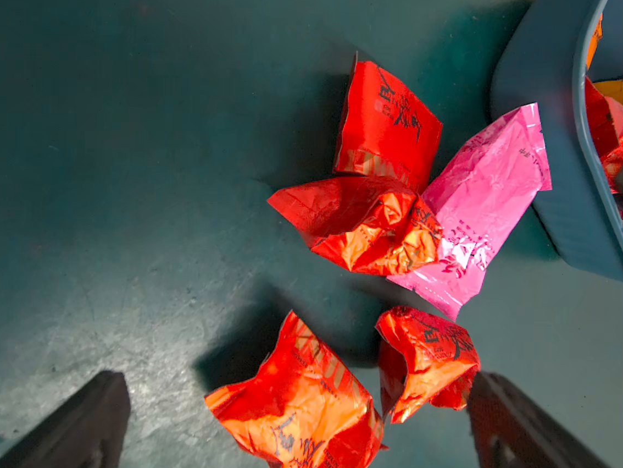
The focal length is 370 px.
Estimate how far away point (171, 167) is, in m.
0.157
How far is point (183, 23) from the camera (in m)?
0.157
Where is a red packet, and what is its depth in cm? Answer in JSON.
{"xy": [300, 415], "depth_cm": 16.4}
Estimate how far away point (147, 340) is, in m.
0.156
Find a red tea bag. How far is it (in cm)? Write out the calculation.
Pixel: (428, 356)
Edge pixels: (379, 366), (479, 359)
Apparent span = √((479 − 379)² + (366 − 359)²) = 100 px
True span ≈ 5.2 cm
Distance from the camera = focal length × true span ÷ apparent span = 370 × 5.2 ÷ 100 = 19.2 cm
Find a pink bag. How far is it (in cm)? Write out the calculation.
Pixel: (479, 198)
Edge pixels: (416, 292), (538, 116)
Apparent span = √((538 − 416)² + (292 − 116)²) = 214 px
True span ≈ 11.4 cm
Distance from the camera = focal length × true span ÷ apparent span = 370 × 11.4 ÷ 214 = 19.7 cm
